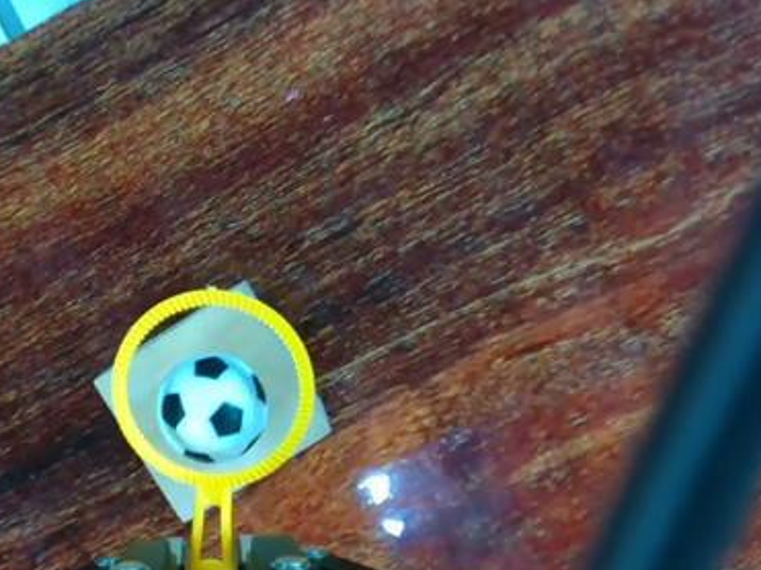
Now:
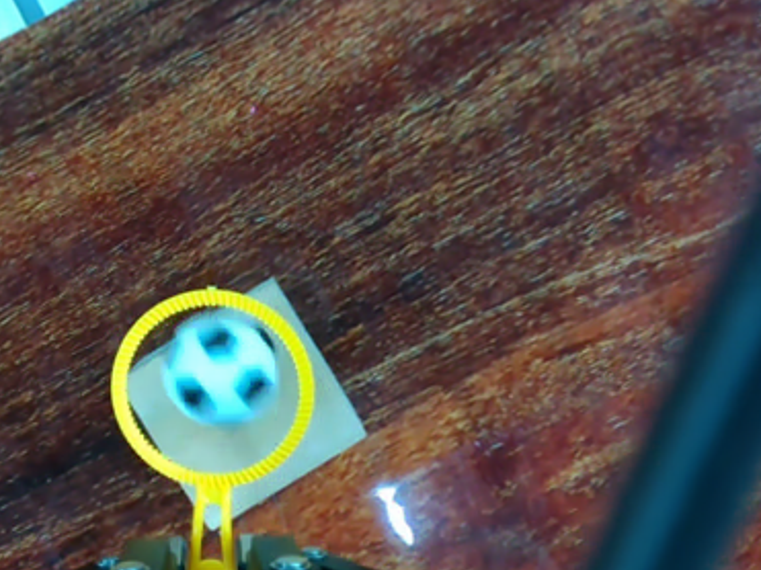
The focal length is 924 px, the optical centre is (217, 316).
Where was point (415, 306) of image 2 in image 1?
[381, 308]
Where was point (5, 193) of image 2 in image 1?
out of view
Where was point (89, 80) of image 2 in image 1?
[68, 92]
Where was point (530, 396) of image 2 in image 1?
[492, 394]
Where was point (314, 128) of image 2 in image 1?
[284, 137]
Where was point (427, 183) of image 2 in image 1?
[392, 190]
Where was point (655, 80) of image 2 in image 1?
[609, 91]
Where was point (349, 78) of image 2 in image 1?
[317, 91]
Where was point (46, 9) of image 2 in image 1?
[26, 24]
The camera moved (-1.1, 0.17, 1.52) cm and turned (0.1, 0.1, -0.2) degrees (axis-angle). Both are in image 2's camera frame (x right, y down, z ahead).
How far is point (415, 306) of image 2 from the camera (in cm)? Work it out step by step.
In image 1: (381, 308)
Lens distortion: small
With the camera's turn undone = (381, 308) rotated by (-0.1, -0.1, 0.2) degrees = (379, 310)
Shift in x = 379 - 415 = -36 px
Pixels from centre = 379 - 217 = 162 px
Depth = (focal length · move right - pixels from centre · move ahead) / shift = (924 · (-1.1) - 162 · 1.52) / (-36) = (-1016.4 - 246.24) / (-36) = -1262.64 / (-36) = 35.1 cm
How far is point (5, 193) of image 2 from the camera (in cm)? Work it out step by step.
In image 1: out of view, so can't triangulate
Estimated depth ≈ 36.1 cm
